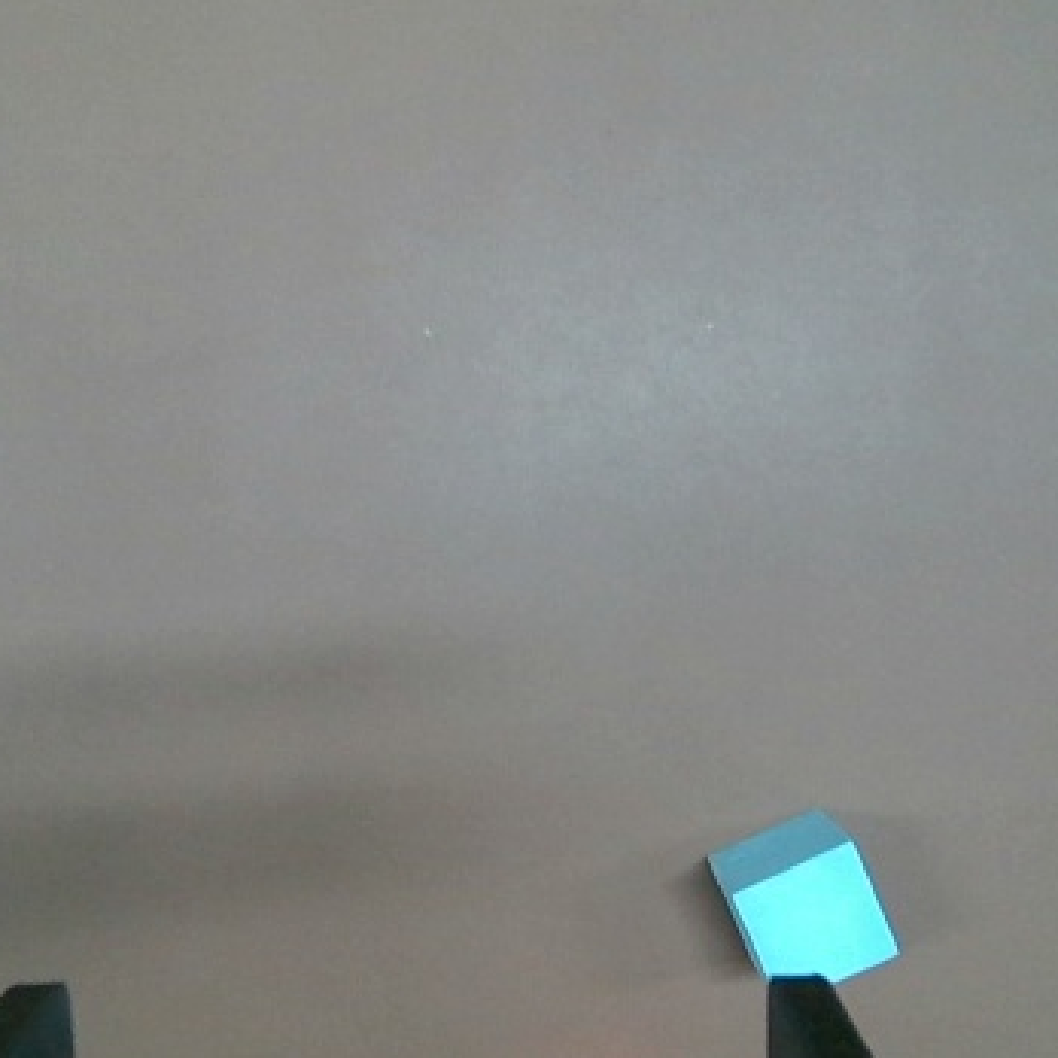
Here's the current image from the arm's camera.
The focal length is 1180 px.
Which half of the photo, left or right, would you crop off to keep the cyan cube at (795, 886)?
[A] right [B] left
B
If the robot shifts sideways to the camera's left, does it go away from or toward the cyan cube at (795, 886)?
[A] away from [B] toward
A
